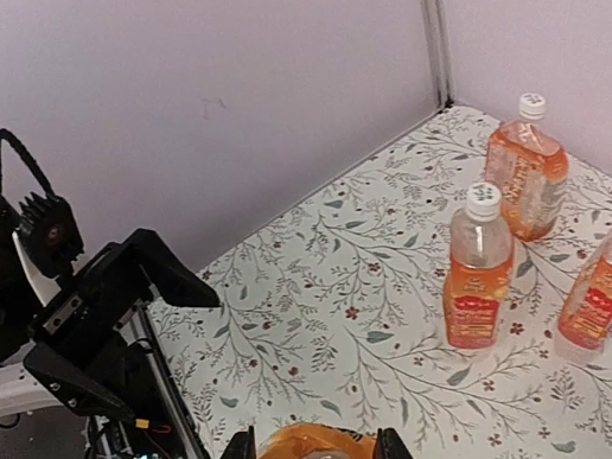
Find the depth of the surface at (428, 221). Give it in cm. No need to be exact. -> 57 centimeters.
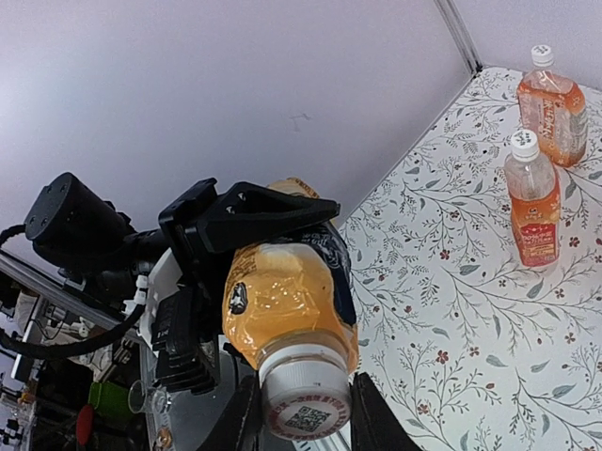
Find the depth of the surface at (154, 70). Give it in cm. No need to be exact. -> 45 centimeters.
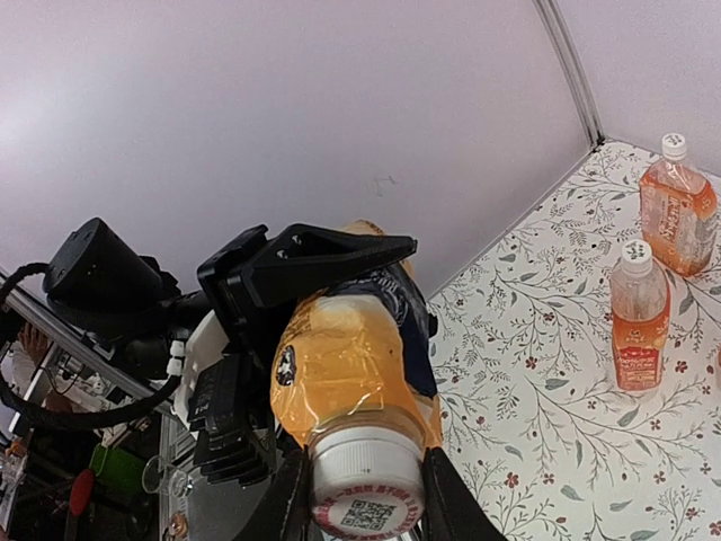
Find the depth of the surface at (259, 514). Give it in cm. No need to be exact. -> 6 centimeters.
